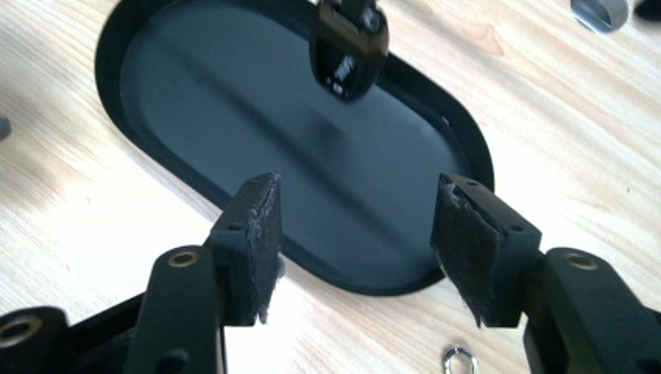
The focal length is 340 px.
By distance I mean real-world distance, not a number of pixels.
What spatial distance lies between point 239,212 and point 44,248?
0.237 metres

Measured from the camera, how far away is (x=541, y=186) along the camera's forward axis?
256 millimetres

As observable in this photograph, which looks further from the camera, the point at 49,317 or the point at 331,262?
the point at 331,262

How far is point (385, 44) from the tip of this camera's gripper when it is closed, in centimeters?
9.3

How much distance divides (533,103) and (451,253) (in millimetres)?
232

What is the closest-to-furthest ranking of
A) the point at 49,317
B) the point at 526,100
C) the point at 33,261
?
the point at 49,317, the point at 33,261, the point at 526,100

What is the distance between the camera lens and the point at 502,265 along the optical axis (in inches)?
2.91

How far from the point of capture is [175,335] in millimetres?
52

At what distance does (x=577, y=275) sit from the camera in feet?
0.210

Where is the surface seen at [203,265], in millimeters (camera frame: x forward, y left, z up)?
(68, 25, -16)

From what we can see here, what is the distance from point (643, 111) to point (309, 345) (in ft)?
1.042

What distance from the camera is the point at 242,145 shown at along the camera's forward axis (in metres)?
0.250

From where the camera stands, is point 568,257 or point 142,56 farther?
point 142,56

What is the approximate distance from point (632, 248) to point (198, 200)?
1.058ft

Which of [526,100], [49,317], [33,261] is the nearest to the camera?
[49,317]

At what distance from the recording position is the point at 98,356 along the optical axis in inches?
2.39

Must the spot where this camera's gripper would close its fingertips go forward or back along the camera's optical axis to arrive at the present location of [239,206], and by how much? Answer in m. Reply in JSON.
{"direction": "back", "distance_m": 0.027}

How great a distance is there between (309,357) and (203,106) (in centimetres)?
19.6

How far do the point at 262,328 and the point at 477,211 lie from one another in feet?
0.629

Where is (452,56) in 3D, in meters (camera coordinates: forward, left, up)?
(0.272, -0.100, 0.106)

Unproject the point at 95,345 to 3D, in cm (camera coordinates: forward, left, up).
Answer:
(6.3, 4.3, -2.9)

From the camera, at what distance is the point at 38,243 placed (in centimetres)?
23.5

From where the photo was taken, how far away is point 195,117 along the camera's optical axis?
0.827 ft

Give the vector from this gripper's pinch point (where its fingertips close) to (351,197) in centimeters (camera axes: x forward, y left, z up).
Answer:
(13.3, -0.7, 0.2)

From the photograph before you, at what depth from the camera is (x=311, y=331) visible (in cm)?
23.2

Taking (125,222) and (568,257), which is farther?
(125,222)

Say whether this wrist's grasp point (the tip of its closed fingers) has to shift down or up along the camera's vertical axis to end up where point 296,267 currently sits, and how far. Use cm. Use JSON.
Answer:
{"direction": "down", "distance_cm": 4.8}
